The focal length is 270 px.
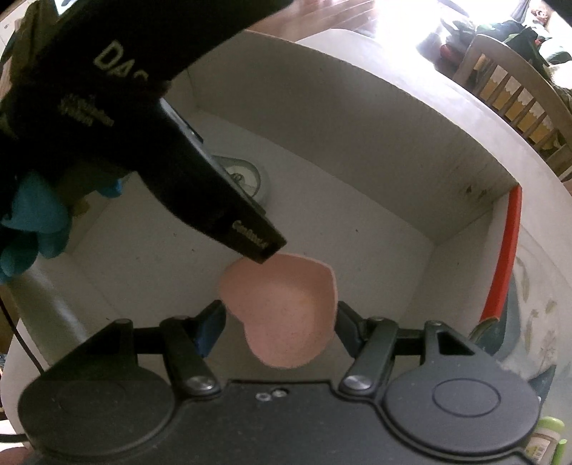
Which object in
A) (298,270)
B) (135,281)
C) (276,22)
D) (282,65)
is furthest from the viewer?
(276,22)

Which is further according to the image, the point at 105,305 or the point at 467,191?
the point at 105,305

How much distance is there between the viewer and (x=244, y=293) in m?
0.127

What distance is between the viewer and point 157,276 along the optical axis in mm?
189

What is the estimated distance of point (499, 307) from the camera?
86 millimetres

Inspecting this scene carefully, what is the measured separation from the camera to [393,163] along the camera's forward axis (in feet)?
0.587

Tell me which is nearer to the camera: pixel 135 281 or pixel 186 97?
pixel 135 281

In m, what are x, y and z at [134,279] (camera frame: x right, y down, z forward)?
(-0.116, 0.027, 0.187)

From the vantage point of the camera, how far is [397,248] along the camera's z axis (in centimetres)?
20.0

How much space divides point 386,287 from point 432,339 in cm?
11.9

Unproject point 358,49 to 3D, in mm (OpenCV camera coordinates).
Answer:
(110, -284, 298)

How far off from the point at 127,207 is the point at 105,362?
0.187 meters

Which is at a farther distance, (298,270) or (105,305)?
(105,305)

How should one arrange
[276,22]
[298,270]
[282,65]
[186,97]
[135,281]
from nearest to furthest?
[298,270] < [282,65] < [135,281] < [186,97] < [276,22]

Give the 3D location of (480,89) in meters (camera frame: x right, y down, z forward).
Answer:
(1.209, -0.947, 1.073)

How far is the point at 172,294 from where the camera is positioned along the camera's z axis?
185 millimetres

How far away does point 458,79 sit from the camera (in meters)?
0.579

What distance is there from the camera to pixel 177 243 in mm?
198

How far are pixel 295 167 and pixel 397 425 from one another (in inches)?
8.16

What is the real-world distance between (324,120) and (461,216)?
0.129 metres

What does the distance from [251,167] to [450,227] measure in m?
0.167

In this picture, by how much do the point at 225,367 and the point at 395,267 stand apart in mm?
147

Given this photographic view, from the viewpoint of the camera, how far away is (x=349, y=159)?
20.1 centimetres
